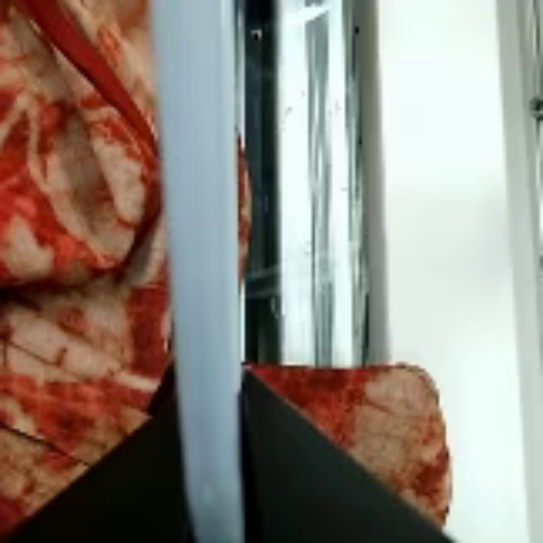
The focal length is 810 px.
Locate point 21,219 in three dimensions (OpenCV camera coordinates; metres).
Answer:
(-0.071, -0.015, 0.224)

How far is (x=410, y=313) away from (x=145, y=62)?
0.480 feet

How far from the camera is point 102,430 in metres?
0.229

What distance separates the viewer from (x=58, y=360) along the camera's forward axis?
0.235 m

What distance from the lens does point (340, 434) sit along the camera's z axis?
291mm

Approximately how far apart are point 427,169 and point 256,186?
0.240 feet

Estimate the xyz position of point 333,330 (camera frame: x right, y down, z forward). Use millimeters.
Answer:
(24, 23, 315)

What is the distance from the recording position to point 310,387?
0.291 meters

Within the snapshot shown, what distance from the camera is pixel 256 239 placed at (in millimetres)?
315

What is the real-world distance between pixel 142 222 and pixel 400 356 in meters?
0.126

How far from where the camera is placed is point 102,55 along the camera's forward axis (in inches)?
9.46

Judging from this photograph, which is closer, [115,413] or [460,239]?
[115,413]

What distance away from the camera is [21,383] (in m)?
0.226

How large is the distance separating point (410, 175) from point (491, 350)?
0.078 m

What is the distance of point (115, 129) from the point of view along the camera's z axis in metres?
0.239

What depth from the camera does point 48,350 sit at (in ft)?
0.773

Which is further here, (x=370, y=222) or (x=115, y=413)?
(x=370, y=222)

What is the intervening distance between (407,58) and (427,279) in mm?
94

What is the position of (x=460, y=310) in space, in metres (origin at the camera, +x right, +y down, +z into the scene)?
(0.076, 0.016, 0.333)

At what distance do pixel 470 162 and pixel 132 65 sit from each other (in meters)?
0.162

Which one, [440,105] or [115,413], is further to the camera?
[440,105]
